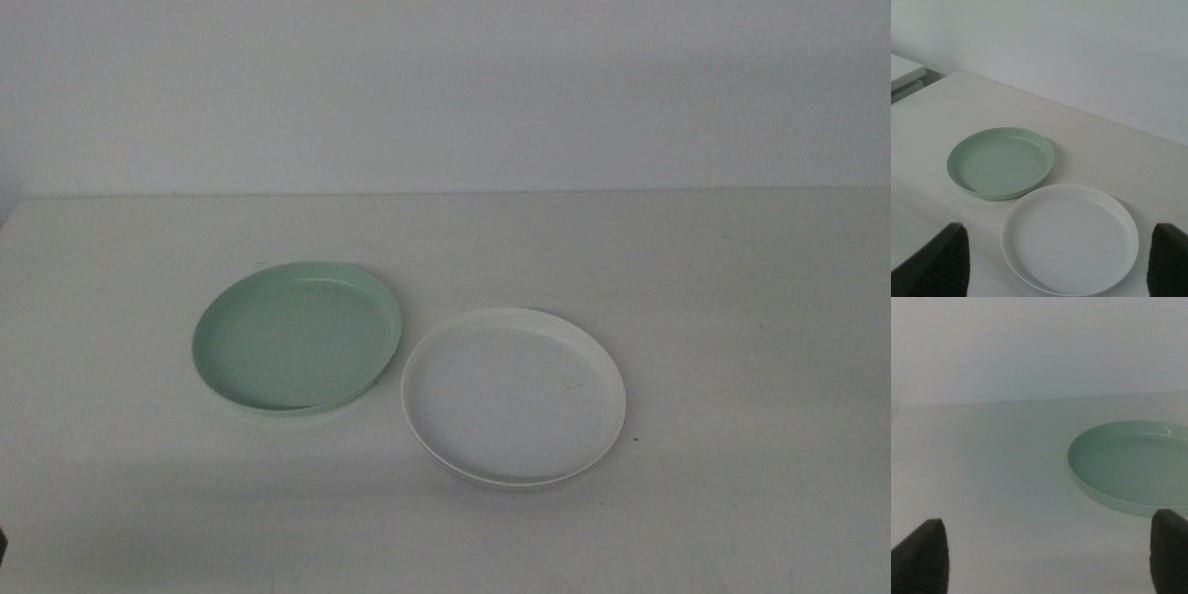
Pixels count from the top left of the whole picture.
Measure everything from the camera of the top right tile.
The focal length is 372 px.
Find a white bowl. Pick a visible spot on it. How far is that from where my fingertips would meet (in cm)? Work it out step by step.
Where the fingertips would meet: at (1058, 251), depth ≈ 11.9 cm
White bowl: at (1071, 239), depth ≈ 51.7 cm
Ahead = object depth − fingertip depth = 51.7 − 11.9 = 39.8 cm
Right of the fingertips ≈ 4.2 cm
Down from the fingertips ≈ 9.2 cm
Straight-line distance = √(ahead² + right² + down²) = √(39.8² + 4.2² + 9.2²) = 41.1 cm
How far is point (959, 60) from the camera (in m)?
0.939
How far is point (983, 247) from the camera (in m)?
0.519
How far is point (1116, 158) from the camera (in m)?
0.643
